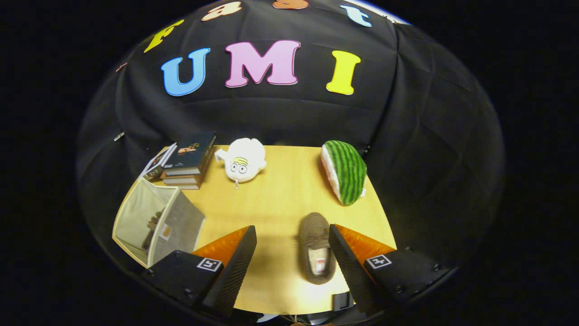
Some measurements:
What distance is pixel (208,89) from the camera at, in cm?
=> Roughly 57.9 cm.
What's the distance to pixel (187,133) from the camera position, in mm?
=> Roughly 732 mm.
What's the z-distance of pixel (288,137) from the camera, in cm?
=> Roughly 85.7 cm.
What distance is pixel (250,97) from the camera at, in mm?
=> Roughly 662 mm.
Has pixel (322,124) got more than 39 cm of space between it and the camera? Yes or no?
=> Yes.
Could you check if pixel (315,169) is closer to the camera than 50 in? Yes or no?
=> Yes.
